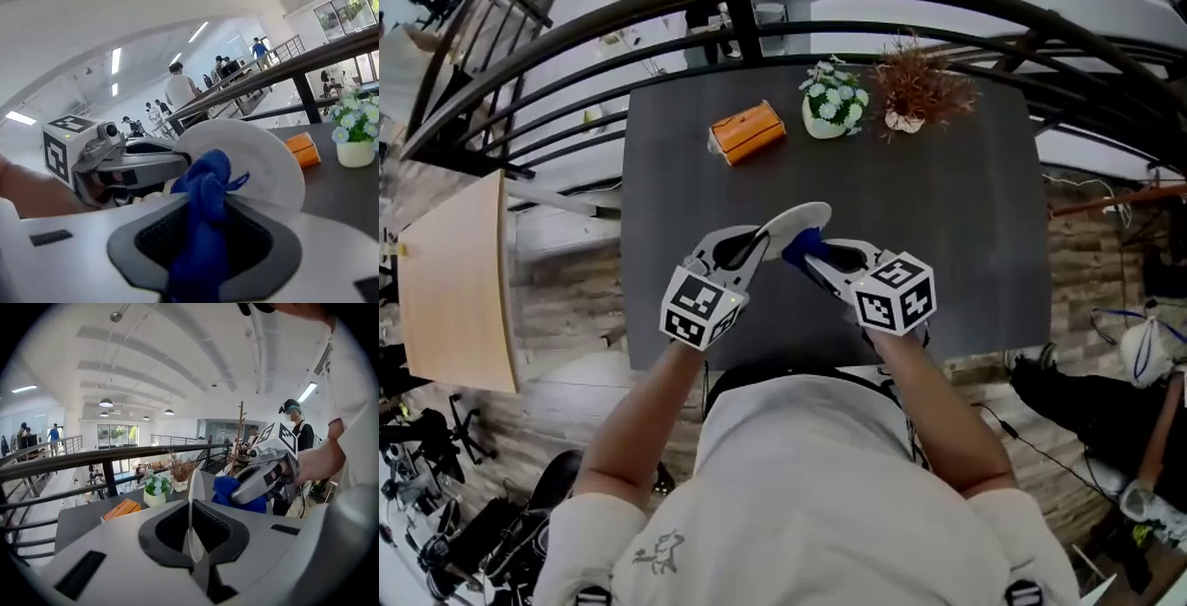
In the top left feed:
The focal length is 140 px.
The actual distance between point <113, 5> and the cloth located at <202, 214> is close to 244 cm.
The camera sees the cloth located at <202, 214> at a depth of 10 cm.
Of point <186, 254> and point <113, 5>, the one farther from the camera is point <113, 5>.
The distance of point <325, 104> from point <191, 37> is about 528 cm.
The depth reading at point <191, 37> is 409 cm.
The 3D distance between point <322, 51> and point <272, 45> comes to 441 cm.
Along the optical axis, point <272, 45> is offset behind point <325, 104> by 269 cm.
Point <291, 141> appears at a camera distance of 38 cm.
